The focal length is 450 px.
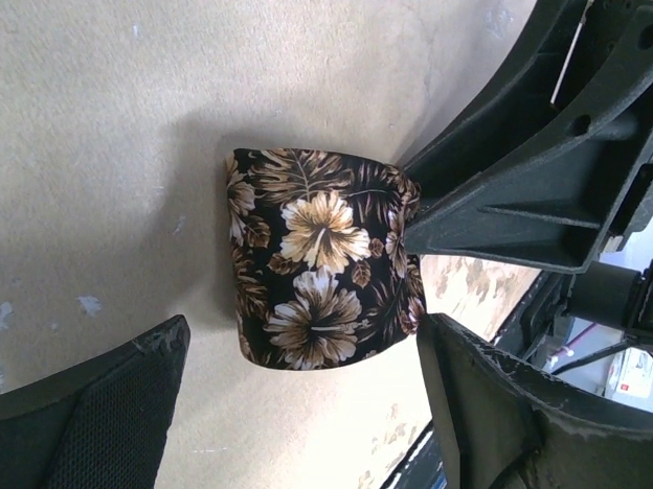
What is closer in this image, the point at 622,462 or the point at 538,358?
the point at 622,462

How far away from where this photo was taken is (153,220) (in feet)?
0.475

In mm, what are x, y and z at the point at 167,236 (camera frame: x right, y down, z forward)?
(-52, -3, 150)

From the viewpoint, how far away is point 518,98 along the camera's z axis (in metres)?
0.198

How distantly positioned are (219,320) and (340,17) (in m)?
0.130

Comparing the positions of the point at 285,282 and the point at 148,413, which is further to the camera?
the point at 285,282

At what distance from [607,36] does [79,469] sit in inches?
8.64

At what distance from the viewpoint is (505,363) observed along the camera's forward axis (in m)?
0.101

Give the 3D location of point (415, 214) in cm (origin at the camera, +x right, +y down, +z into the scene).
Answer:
(3.5, -1.2, 17.7)

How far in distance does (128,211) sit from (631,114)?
173 millimetres

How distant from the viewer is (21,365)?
0.127 m

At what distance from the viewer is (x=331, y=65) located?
184 mm

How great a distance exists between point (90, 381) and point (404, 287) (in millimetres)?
103

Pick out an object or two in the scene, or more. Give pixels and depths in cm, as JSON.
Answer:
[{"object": "coil", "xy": [319, 260], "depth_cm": 14.0}]

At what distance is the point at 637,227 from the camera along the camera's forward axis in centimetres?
18.4

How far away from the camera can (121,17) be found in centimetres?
12.5

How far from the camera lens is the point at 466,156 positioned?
0.209 m

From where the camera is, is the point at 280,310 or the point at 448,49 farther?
the point at 448,49
